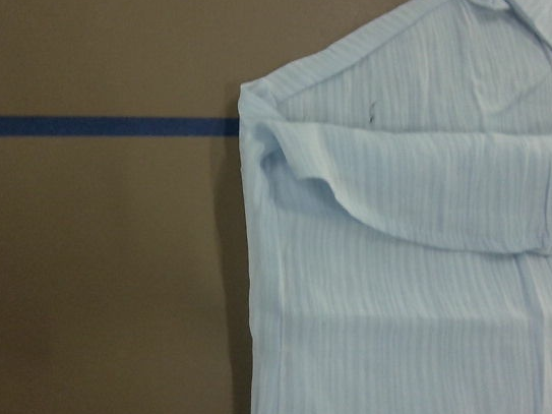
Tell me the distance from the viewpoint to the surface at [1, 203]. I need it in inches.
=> 8.0 in
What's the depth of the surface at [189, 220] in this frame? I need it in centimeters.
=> 22.2 cm
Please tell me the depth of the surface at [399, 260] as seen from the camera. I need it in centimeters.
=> 24.1 cm
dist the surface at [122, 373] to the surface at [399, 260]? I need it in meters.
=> 0.141 m
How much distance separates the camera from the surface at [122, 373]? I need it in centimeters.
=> 20.6 cm
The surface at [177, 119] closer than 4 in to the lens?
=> No
